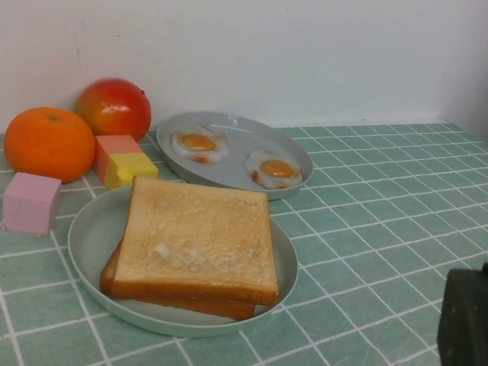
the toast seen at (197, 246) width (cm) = 11.7
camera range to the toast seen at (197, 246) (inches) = 15.9
